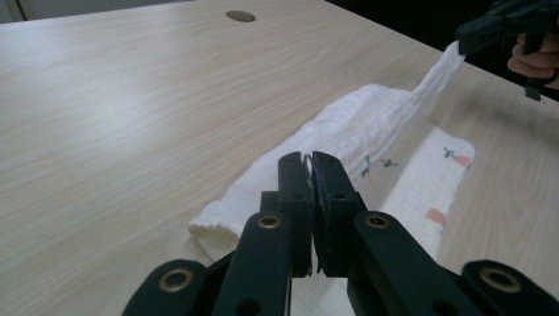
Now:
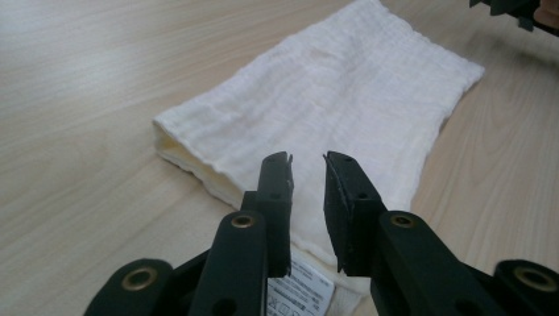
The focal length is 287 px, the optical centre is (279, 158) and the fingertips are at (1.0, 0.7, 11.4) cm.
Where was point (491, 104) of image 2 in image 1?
[507, 188]
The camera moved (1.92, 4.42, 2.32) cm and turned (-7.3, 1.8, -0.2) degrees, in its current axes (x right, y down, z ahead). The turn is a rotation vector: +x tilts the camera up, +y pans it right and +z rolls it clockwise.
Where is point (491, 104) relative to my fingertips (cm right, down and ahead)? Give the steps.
Same point in image 1: (507, 188)
Lens distortion: small
With the camera's turn undone = (507, 188) rotated by (7.3, -1.8, 0.2) degrees = (491, 152)
Parallax in y = 152 - 104 = 48 px
Pixels from centre = 152 - 158 = -6 px
Depth = (focal length * move down - pixels from centre * move ahead) / parallax = (287 * 4.42 - (-6) * 2.32) / 48 = (1268.54 - (-13.92)) / 48 = 1282.46 / 48 = 26.7 cm
Right of the camera ≈ 19.9 cm
Down from the camera ≈ -5.1 cm
From the fingertips = (right, down, depth) - fingertips = (19.9, -5.1, 26.7) - (1.0, 0.7, 11.4) = (18.9, -5.8, 15.3) cm
If I closed now, would that point be between the fingertips? no
